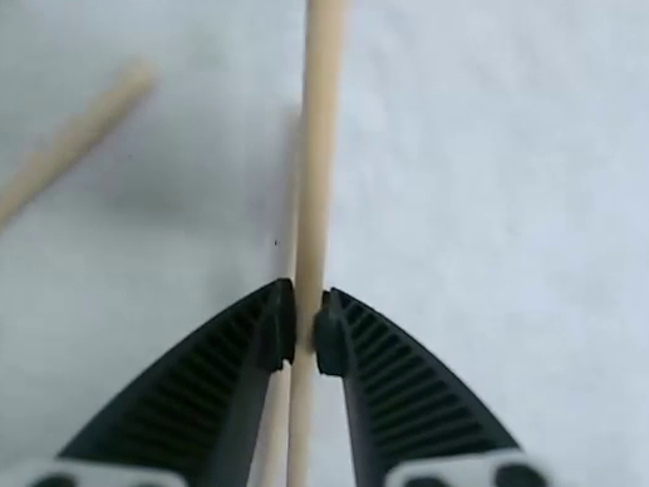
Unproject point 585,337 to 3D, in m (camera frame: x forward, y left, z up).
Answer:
(0.177, -0.080, -0.028)

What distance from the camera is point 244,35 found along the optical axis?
0.127 metres

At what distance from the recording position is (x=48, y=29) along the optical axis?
12.7cm

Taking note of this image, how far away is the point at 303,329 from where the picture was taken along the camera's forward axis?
137 mm

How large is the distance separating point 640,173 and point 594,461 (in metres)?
0.119

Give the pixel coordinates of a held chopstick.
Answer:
(323,107)

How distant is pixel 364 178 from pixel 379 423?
0.072 m

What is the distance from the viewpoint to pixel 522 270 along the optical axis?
0.163 meters

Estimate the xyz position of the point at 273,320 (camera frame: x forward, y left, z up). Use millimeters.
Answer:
(121, 11, -16)

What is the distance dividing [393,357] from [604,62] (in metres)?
0.082

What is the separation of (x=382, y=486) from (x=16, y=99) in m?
0.122

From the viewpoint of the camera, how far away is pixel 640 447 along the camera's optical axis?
207 millimetres

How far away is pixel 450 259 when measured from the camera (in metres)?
0.161

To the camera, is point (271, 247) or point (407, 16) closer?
point (407, 16)

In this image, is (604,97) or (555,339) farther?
(555,339)

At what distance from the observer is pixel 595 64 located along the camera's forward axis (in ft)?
0.422

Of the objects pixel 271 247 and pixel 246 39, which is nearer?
pixel 246 39

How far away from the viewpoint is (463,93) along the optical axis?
13.3cm
